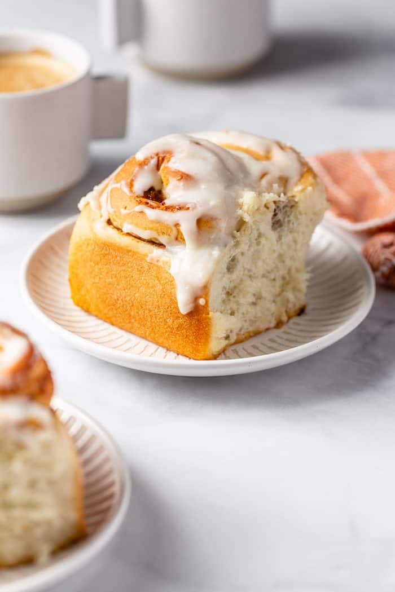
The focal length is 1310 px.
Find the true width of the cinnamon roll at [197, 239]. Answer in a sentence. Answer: From the image, the width of the cinnamon roll at [197, 239] is estimated at 9.6 centimetres.
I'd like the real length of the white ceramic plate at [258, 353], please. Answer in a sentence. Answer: The length of the white ceramic plate at [258, 353] is about 15.1 centimetres.
